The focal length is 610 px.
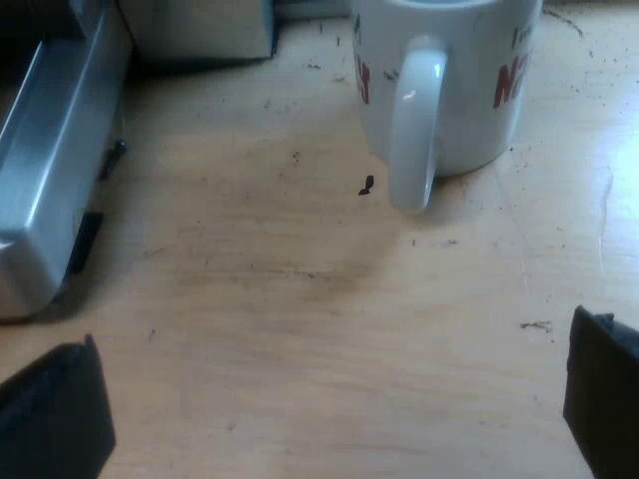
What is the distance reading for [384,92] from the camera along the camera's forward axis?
0.873ft

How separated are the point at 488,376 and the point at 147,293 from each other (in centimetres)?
15.6

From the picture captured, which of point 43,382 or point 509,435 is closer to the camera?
point 43,382

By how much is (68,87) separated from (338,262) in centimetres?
15.3

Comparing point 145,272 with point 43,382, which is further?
point 145,272

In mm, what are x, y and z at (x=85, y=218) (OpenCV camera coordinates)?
(-124, -16, 312)

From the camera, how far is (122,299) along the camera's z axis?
0.284 m

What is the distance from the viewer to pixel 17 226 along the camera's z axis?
0.248m

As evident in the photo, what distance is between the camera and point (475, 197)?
0.294 metres

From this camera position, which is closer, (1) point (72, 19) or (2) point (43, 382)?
(2) point (43, 382)

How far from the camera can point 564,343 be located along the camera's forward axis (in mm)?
248

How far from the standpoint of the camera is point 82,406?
0.305 ft

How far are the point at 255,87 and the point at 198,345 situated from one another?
16.1cm

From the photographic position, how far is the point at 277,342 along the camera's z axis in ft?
0.862

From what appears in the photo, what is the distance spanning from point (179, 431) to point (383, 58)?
0.565 ft

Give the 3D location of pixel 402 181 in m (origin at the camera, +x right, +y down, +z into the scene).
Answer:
(0.030, -0.028, 0.245)

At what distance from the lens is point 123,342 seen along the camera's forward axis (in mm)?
271
